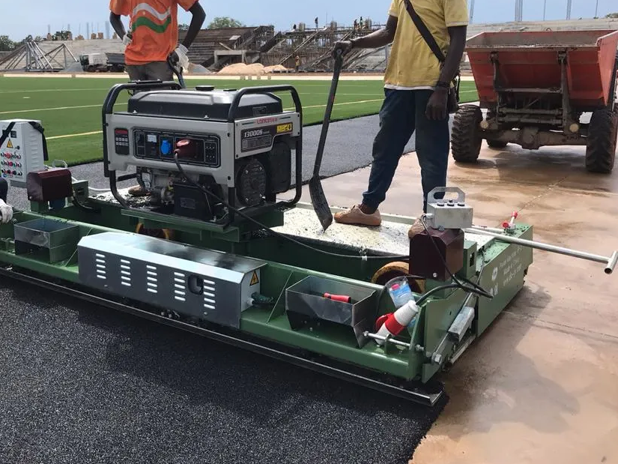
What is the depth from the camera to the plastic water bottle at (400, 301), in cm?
287.9
